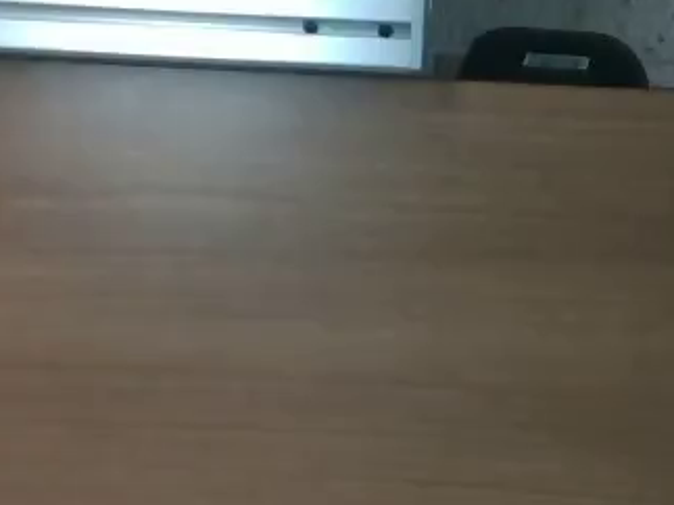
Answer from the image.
Input: Give the depth of the spot at column 439, row 88 relative to the camera. Measure in cm.
Output: 55.7
Input: Q: distance between the spot at column 439, row 88 and the spot at column 330, row 230 (cm)?
Output: 7.9
Input: Give the depth of the spot at column 455, row 215 relative to the camera. Measure in cm.
Output: 56.3
